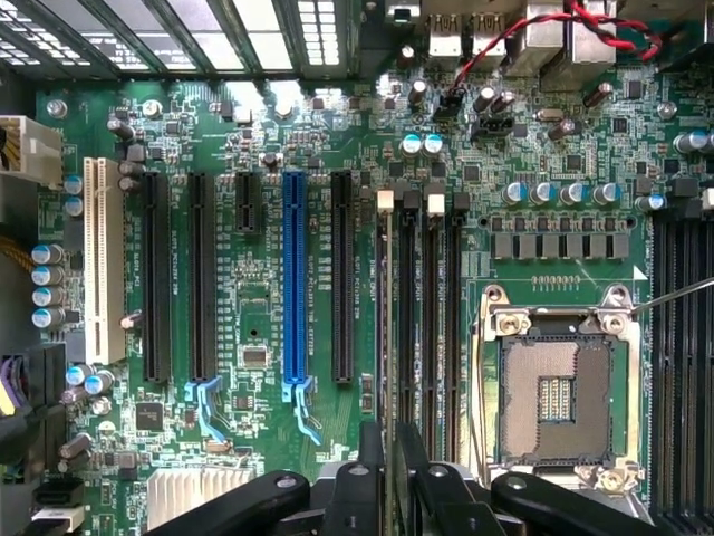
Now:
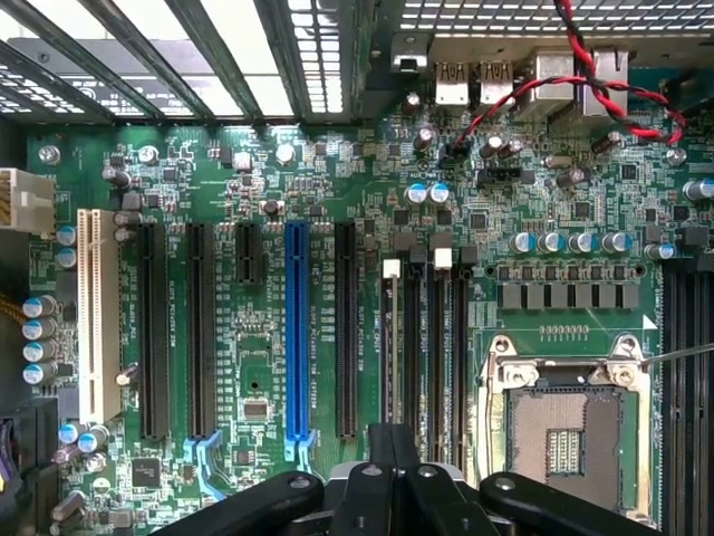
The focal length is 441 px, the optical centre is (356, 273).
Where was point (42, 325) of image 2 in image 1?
[51, 272]
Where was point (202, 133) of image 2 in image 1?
[204, 88]
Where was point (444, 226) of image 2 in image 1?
[438, 177]
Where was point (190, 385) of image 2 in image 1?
[191, 330]
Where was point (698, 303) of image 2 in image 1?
[688, 253]
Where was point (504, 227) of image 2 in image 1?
[497, 179]
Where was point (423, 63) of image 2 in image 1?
[416, 13]
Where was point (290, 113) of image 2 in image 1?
[289, 67]
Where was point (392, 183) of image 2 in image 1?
[387, 136]
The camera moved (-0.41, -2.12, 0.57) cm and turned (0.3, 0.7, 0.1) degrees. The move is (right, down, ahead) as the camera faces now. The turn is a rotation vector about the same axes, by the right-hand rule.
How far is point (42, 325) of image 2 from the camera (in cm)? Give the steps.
In image 1: (51, 272)
Lens distortion: small
Corrected for the turn = (51, 272) rotated by (-0.3, -0.7, -0.1) degrees = (43, 275)
Parallax in y = 275 − 325 = -50 px
Pixels from centre = 275 − 273 = 2 px
Depth = (focal length × move down − pixels from centre × move ahead) / parallax = (441 × (-2.12) − 2 × 0.57) / (-50) = (-934.92 − 1.14) / (-50) = -936.06 / (-50) = 18.7 cm
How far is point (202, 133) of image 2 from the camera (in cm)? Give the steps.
In image 1: (204, 88)
Lens distortion: small
Corrected for the turn = (204, 88) rotated by (-0.3, -0.7, -0.1) degrees = (198, 90)
Parallax in y = 90 − 133 = -43 px
Pixels from centre = 90 − 273 = -183 px
Depth = (focal length × move down − pixels from centre × move ahead) / parallax = (441 × (-2.12) − (-183) × 0.57) / (-43) = (-934.92 − (-104.31)) / (-43) = -830.61 / (-43) = 19.3 cm
